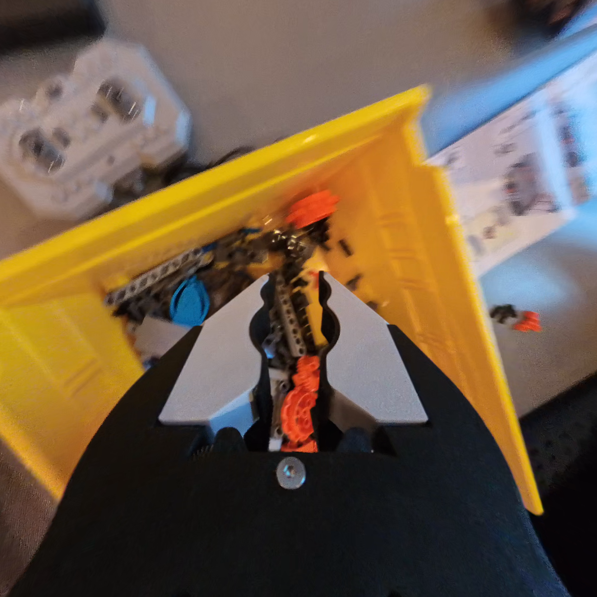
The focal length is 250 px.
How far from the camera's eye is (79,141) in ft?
0.45

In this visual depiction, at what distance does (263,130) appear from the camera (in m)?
0.19

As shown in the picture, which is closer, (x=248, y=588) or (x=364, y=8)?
(x=248, y=588)

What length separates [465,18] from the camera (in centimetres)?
20.9

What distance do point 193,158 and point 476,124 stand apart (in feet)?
0.82

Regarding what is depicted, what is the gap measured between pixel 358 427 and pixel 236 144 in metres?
0.20

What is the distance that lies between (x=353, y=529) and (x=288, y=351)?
6.28 inches

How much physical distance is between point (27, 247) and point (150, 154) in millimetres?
109

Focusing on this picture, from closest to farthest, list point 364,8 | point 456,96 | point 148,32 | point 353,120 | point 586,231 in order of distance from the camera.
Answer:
point 353,120, point 148,32, point 364,8, point 456,96, point 586,231

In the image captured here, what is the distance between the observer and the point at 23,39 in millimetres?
147

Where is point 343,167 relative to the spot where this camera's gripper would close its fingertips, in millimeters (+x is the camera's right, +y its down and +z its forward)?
(30, -71, 10)

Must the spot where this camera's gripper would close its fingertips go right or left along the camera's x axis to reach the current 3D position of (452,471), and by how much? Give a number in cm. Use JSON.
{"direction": "right", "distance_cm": 3.3}

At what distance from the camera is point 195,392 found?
0.07m

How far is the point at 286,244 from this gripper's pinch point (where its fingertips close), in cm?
4.8

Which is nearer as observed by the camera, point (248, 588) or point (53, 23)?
point (248, 588)

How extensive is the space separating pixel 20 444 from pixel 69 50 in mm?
225

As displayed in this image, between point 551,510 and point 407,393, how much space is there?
42.3cm

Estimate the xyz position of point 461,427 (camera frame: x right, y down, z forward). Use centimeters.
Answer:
(4.0, 3.2, 6.2)

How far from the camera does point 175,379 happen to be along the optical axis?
7.4 cm

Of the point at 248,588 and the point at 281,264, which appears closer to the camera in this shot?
the point at 248,588

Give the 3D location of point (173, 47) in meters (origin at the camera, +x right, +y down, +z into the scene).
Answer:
(-0.085, -0.171, 0.170)

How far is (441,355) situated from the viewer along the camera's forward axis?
17.6 cm

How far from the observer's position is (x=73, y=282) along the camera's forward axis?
0.12m

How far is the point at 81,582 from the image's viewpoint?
3.8 centimetres

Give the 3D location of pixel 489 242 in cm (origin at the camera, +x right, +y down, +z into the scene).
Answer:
(19.0, -5.6, 24.9)

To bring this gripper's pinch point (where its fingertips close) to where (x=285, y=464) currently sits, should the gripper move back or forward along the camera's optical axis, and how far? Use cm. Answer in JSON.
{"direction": "back", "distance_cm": 10.0}

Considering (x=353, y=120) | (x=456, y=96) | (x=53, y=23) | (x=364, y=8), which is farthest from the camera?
(x=456, y=96)
